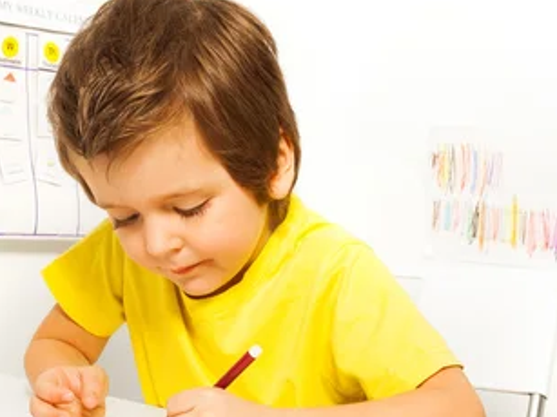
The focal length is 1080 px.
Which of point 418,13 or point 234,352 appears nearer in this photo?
point 234,352

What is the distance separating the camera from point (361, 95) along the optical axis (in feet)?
6.24

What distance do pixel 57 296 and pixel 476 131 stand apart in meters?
0.75

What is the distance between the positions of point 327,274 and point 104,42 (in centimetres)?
33

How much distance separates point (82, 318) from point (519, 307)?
1.72 ft

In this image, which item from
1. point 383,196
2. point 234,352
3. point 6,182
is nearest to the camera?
point 234,352

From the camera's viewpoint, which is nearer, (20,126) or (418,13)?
(20,126)

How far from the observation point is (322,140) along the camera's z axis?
1899 millimetres

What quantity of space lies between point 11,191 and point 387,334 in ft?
2.14

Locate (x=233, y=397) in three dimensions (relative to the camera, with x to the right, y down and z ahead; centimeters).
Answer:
(-4, 15, 87)

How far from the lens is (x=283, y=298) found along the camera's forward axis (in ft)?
3.84

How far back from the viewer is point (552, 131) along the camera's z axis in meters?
1.63

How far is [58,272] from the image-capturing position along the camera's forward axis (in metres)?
1.32

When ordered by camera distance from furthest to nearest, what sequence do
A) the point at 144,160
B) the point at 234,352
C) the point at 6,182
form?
the point at 6,182, the point at 234,352, the point at 144,160

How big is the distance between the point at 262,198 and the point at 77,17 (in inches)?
22.9

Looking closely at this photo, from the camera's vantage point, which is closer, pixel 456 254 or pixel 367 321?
pixel 367 321

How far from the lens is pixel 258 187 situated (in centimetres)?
110

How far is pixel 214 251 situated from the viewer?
1063 millimetres

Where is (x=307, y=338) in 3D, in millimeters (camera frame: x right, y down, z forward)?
(31, 138, 1154)

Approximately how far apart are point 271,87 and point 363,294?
0.76ft

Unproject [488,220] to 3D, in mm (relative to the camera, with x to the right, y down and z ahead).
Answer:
(324, 19, 1700)

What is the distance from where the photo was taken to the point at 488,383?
127cm

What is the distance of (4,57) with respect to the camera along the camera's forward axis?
147 cm
